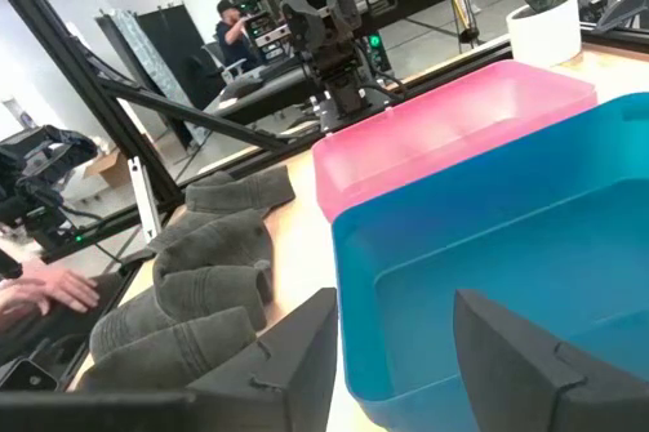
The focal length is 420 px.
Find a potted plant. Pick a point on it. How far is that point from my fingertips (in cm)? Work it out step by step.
Where the fingertips would meet: at (402, 305), depth ~ 10.9 cm
Potted plant: at (542, 25), depth ~ 57.6 cm
Ahead = object depth - fingertip depth = 57.6 - 10.9 = 46.7 cm
Right of the fingertips ~ 24.1 cm
Down from the fingertips ~ -30.9 cm
Distance = sqrt(ahead**2 + right**2 + down**2) = sqrt(46.7**2 + 24.1**2 + (-30.9)**2) = 61.0 cm
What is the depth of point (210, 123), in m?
0.69
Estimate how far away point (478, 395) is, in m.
0.09
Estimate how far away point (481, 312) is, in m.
0.09
